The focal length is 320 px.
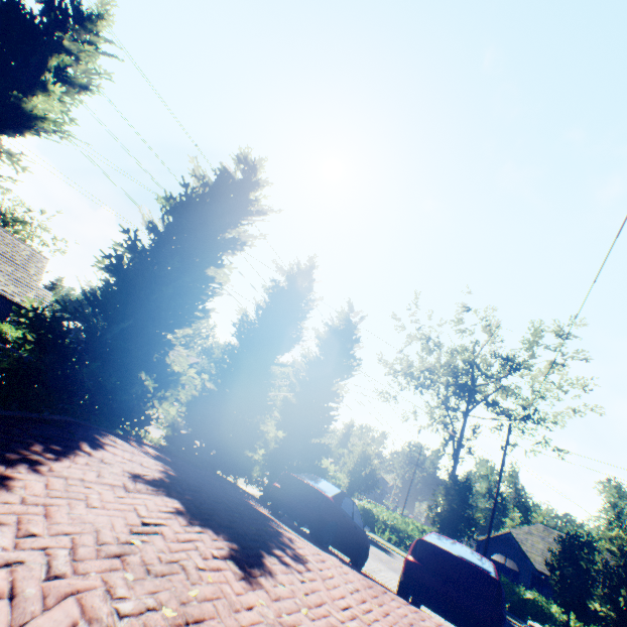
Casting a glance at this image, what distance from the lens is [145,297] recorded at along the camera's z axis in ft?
30.4

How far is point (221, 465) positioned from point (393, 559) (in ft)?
49.2

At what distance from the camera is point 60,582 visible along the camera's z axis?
2063mm

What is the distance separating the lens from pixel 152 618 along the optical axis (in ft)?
7.05

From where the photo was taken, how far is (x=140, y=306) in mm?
9546

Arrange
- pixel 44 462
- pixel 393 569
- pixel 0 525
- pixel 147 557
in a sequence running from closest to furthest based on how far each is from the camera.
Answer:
pixel 0 525, pixel 147 557, pixel 44 462, pixel 393 569

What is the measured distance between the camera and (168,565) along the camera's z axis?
9.53 feet

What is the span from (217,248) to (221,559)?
8.87 metres

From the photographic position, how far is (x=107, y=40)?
832 centimetres

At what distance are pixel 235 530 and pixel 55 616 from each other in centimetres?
330

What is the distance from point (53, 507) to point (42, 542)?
2.16 feet

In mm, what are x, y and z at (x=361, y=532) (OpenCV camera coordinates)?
(1541, 7037, 10447)

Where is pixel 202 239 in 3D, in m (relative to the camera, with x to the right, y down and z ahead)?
(-3.73, -2.50, 10.78)

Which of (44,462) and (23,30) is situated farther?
(23,30)

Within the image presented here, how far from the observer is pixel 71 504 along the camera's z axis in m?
3.10

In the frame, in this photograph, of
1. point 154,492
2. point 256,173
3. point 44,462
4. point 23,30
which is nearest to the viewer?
point 44,462

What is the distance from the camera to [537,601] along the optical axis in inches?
867

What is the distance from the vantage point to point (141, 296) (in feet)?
30.5

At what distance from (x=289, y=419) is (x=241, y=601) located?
15385mm

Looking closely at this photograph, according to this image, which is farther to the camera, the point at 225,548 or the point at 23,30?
the point at 23,30

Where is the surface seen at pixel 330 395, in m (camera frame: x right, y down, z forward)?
(0.95, 4.65, 18.42)

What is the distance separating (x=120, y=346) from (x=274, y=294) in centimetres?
707

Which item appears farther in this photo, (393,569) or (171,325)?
(393,569)
